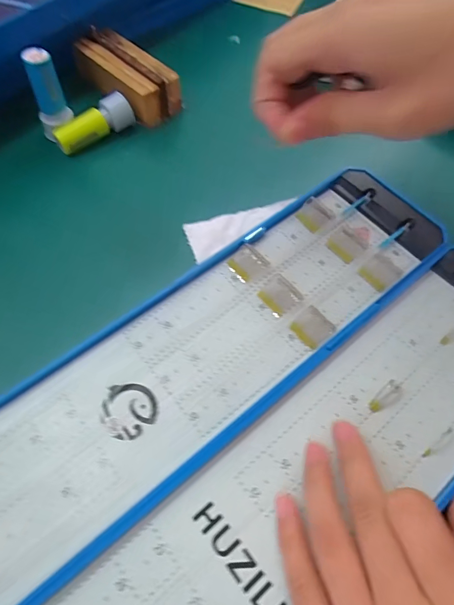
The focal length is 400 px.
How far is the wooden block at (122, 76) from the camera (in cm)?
32.8
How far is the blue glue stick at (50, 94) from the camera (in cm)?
29.0
